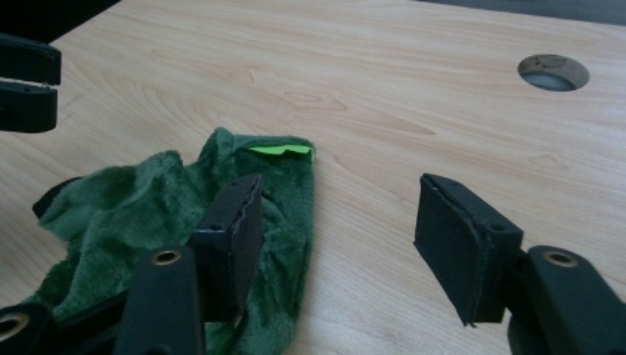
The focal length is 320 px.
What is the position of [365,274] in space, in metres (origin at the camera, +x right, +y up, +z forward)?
(0.030, -0.054, 0.179)

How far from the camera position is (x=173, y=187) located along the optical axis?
0.692 feet

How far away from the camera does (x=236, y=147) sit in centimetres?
21.6

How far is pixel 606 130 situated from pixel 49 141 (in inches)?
17.55

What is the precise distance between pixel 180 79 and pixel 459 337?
12.54 inches

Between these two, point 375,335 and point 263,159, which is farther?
point 263,159

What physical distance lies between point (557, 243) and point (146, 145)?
296 millimetres

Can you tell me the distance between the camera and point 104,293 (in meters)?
0.167

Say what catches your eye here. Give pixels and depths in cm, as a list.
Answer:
- fleece (149,215): 19.9 cm

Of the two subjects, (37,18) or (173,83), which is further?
(37,18)

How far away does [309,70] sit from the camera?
0.992 ft

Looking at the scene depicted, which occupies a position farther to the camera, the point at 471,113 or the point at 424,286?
the point at 471,113

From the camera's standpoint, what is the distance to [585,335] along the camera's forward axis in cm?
4.7

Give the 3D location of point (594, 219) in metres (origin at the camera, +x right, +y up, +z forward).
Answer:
(0.159, -0.024, 0.180)

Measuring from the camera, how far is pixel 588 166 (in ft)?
0.658

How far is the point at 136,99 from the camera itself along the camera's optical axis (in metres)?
0.312

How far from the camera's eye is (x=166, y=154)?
22.8 cm
